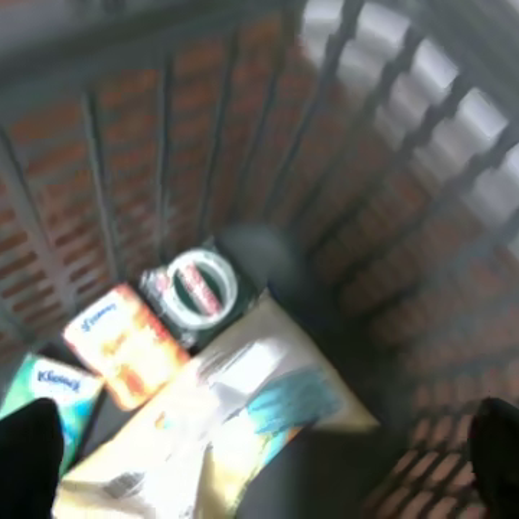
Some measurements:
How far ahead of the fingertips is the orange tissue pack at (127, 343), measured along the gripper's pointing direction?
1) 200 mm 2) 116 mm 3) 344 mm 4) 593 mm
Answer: 1
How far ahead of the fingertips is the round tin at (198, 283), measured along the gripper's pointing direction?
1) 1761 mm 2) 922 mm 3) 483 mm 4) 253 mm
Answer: 4
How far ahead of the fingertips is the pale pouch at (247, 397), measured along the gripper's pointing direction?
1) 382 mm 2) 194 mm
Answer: 2
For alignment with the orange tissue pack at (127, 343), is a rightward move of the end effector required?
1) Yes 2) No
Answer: 2
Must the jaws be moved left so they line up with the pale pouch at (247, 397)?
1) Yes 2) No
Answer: 1
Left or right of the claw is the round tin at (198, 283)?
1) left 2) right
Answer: 1
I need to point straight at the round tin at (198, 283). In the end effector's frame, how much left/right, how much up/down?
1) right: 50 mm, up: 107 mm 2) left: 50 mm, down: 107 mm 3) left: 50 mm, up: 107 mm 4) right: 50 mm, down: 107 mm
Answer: 2
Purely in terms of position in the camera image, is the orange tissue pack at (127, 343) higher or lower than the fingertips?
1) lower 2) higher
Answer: 2
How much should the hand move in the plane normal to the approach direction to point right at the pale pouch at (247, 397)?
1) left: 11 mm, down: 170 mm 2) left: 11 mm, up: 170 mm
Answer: 1
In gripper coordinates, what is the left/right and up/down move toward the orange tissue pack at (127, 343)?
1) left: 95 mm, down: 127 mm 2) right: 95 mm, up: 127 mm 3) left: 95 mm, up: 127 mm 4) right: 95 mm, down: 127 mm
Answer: 1
